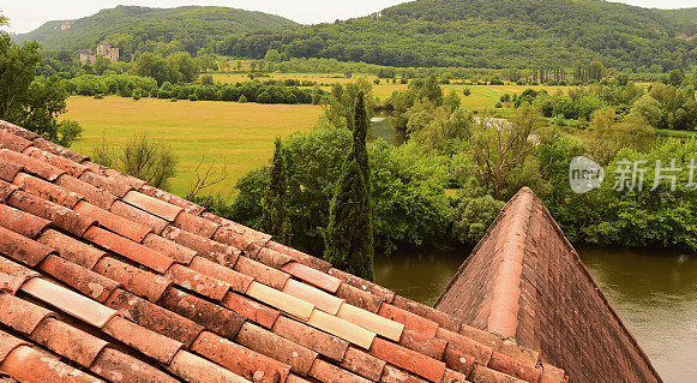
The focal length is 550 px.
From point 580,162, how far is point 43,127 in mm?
33155

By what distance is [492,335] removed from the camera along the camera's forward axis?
129 inches

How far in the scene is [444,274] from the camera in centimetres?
2958

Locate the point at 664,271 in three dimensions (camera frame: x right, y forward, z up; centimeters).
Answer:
(1724, 2999, -438)

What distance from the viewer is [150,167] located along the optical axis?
31.8m

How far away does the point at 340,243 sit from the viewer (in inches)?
856

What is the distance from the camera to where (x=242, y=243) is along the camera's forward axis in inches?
137

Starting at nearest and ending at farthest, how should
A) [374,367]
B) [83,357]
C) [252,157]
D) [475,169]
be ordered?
1. [83,357]
2. [374,367]
3. [475,169]
4. [252,157]

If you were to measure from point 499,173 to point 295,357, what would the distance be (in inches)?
1333

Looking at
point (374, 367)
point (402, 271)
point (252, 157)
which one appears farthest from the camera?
point (252, 157)

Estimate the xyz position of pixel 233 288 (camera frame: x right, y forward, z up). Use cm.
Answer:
(-63, 303, -53)

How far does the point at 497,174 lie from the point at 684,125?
1576 inches

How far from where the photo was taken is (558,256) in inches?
329

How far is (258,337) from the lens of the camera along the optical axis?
274 cm

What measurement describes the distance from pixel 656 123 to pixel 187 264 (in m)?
67.2

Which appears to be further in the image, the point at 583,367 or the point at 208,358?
the point at 583,367

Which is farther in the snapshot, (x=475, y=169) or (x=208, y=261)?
(x=475, y=169)

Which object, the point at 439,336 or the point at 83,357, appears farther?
the point at 439,336

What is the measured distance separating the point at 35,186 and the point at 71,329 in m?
1.46

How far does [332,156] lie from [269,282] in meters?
28.3

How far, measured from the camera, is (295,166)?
103ft

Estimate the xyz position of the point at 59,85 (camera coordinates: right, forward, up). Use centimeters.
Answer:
(-1648, 3137, 603)

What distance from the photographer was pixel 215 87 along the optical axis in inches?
2990
